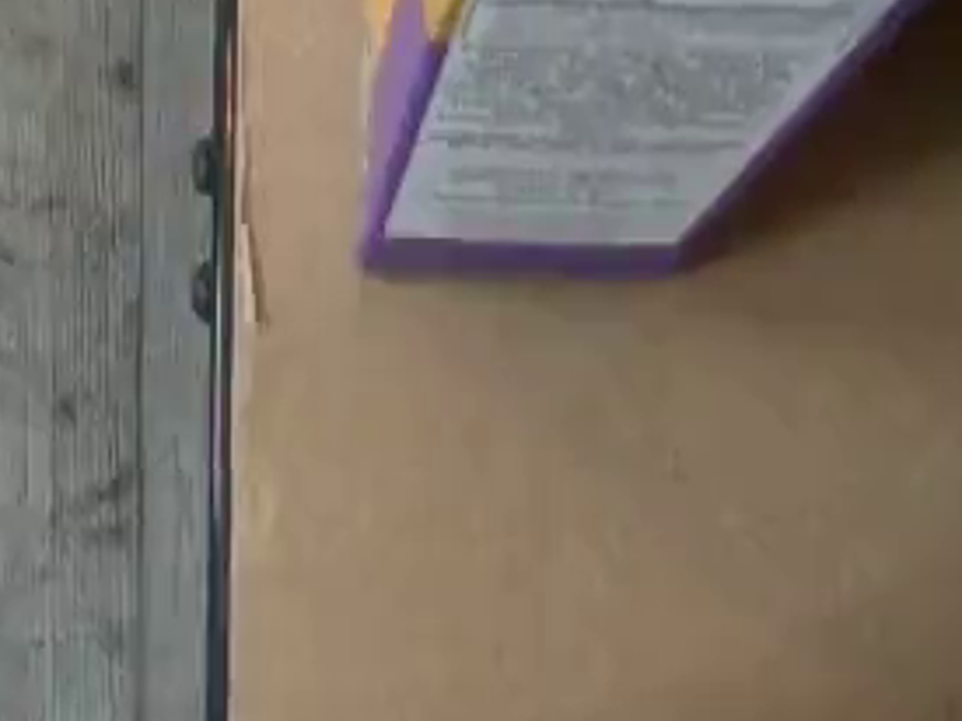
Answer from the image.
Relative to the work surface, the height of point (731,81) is 9.0 centimetres.
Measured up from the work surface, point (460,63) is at 9.4 centimetres.
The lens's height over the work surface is 31.5 centimetres.
